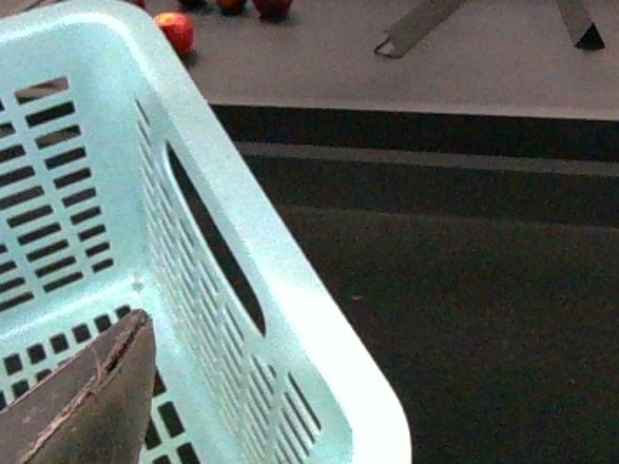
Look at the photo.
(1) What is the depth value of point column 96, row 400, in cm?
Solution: about 8.5 centimetres
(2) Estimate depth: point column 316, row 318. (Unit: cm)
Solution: about 23.6 centimetres
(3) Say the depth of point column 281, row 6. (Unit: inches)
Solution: about 50.5 inches
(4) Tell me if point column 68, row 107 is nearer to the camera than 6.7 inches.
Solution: nope
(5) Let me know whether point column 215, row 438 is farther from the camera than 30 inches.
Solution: nope
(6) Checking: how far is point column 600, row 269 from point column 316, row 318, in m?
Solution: about 0.549 metres
